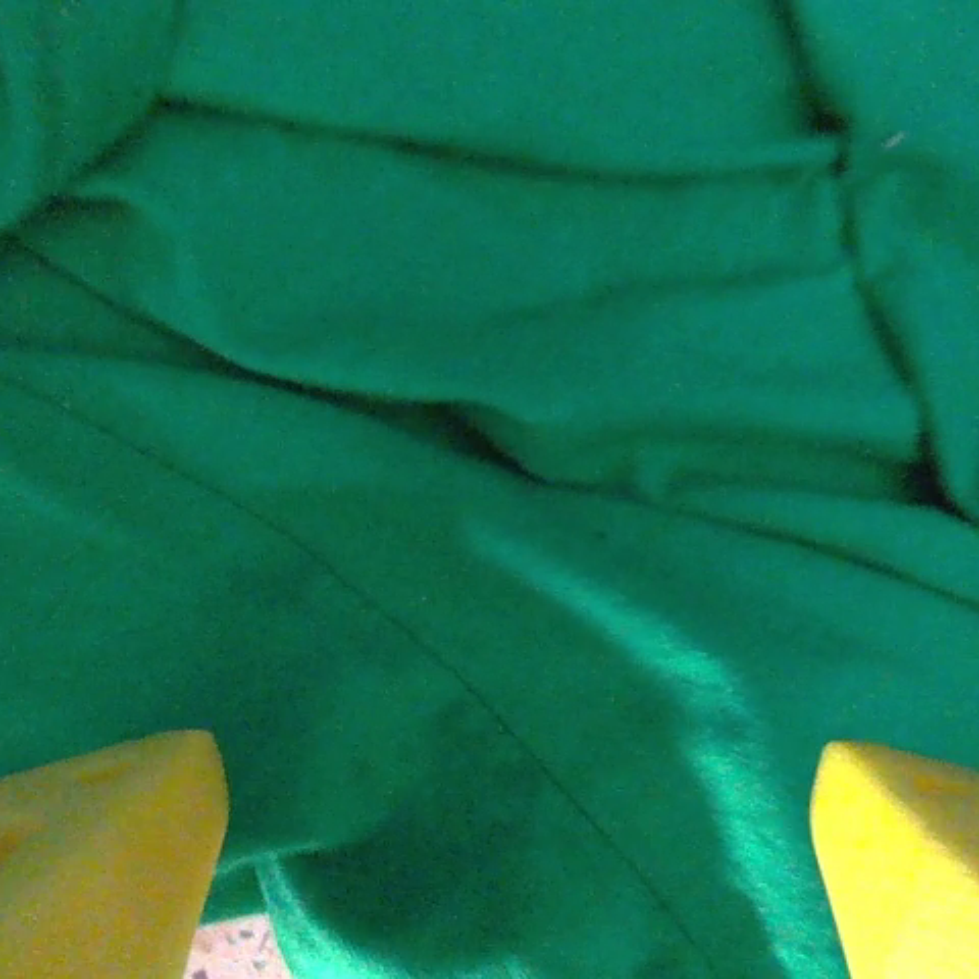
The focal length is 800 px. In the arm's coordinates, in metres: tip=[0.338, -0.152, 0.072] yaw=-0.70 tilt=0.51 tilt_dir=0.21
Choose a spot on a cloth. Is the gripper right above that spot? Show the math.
Cloth: at (535, 419)
Spot straight below the gripper: (444, 683)
Gap right in the picture: about 0.015 m
Gap up in the picture: about 0.043 m
Picture right, in the arm's axes = (cos(yaw), sin(yaw)) = (cos(-0.70), sin(-0.70)) = (0.765, -0.644)
Picture up, in the arm's axes = (-sin(yaw), cos(yaw)) = (0.644, 0.765)
Move = gap right * picture right + gap up * picture up = 0.015 * (0.765, -0.644) + 0.043 * (0.644, 0.765) = (0.039, 0.023) m
Target = tip + move = (0.338, -0.152) + (0.039, 0.023) = (0.377, -0.129) m
Length of the move = sqrt(0.039^2 + 0.023^2) = 0.045 m
Lined up (within 0.02 m)? 0.045 >= 0.02, so no
